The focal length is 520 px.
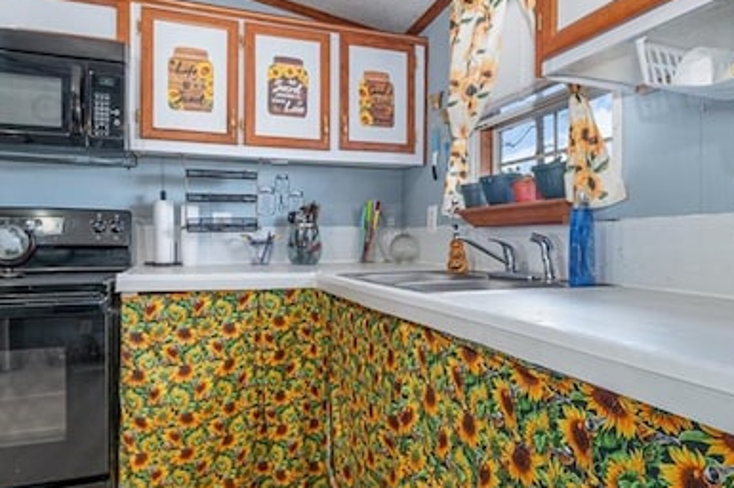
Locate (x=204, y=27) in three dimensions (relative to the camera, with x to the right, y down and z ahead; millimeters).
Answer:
(-704, -951, 2309)

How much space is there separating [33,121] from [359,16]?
1.59m

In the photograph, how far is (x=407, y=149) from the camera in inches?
103

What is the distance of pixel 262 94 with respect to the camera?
94.4 inches

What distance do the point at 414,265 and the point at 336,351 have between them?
0.75m

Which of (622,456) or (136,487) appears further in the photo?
(136,487)

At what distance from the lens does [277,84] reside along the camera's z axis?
7.94 ft

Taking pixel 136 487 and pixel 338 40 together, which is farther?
pixel 338 40

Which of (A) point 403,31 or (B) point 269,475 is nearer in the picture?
(B) point 269,475

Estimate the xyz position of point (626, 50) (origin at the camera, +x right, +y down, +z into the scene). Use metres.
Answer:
(0.56, -0.42, 1.08)

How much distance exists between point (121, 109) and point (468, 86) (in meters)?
1.36

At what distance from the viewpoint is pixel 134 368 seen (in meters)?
1.88

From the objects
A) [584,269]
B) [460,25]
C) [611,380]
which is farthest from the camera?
[460,25]

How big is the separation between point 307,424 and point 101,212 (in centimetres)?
128

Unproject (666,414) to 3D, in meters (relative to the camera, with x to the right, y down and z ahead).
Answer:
(0.33, 0.19, 0.56)

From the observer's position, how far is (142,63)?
223cm

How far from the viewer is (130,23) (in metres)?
2.22

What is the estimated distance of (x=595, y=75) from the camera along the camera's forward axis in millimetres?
1230

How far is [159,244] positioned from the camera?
240 centimetres

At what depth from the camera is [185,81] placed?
2296 mm

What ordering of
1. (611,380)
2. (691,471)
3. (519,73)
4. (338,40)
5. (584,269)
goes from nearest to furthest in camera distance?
(691,471) < (611,380) < (584,269) < (519,73) < (338,40)

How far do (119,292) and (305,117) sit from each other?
1122mm

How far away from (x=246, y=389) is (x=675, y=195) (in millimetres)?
1596
